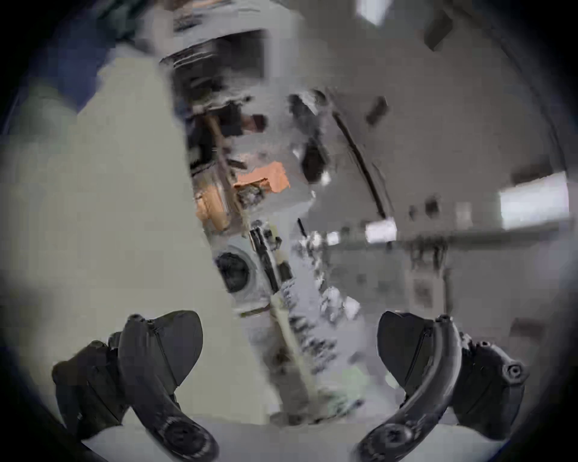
which nearer pixel (285,163) vs pixel (211,342) - Pixel (211,342).
point-to-point distance pixel (211,342)–pixel (274,185) - 6.48 m.
depth of pixel (261,159) - 6.39 m.
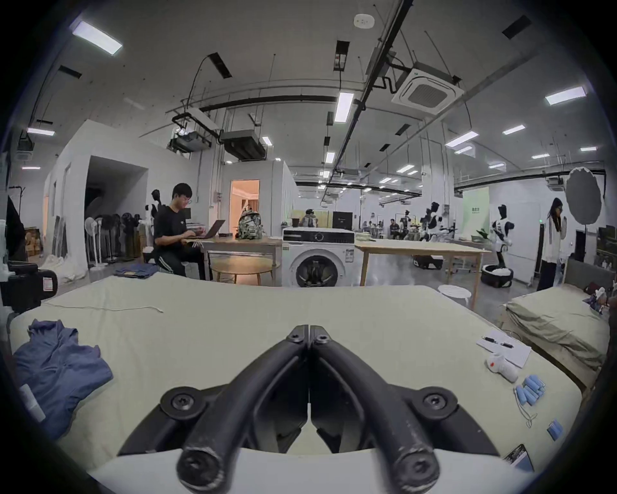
which nearer pixel (317,256) vs pixel (269,171) - Pixel (317,256).
point-to-point distance pixel (269,171)–pixel (317,256) - 5.52 m.
depth of pixel (352,143) - 7.84 m.
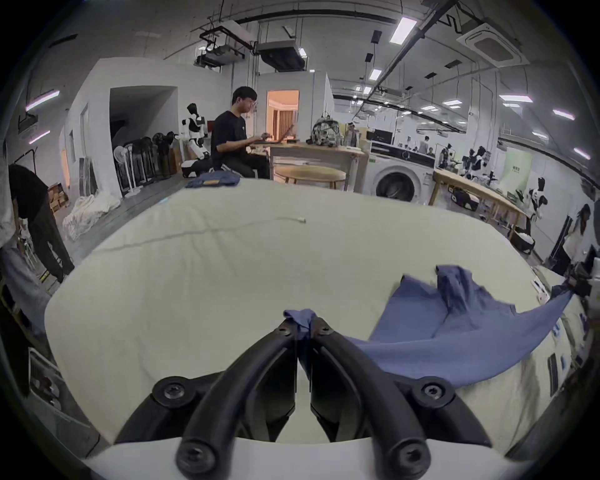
which nearer pixel (169,307) vs pixel (319,268) - Pixel (169,307).
point-to-point distance pixel (169,307)–pixel (339,298) - 0.33 m.
depth of pixel (420,182) - 1.22 m.
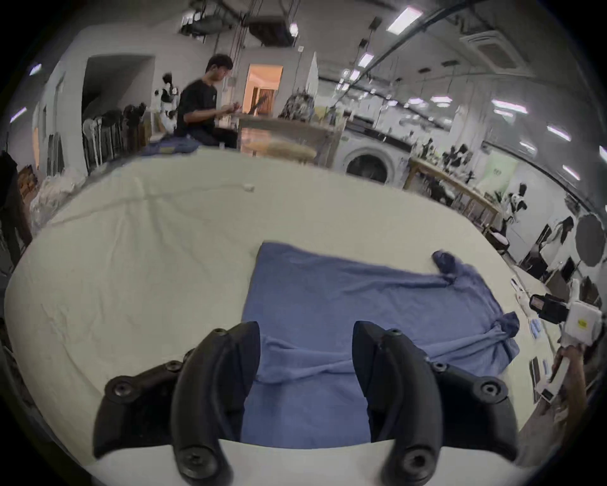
which nearer pixel (422,230) vs pixel (274,103) - Pixel (422,230).
point-to-point distance pixel (292,388)–pixel (319,375) - 0.04 m.
depth of pixel (444,333) - 0.25 m.
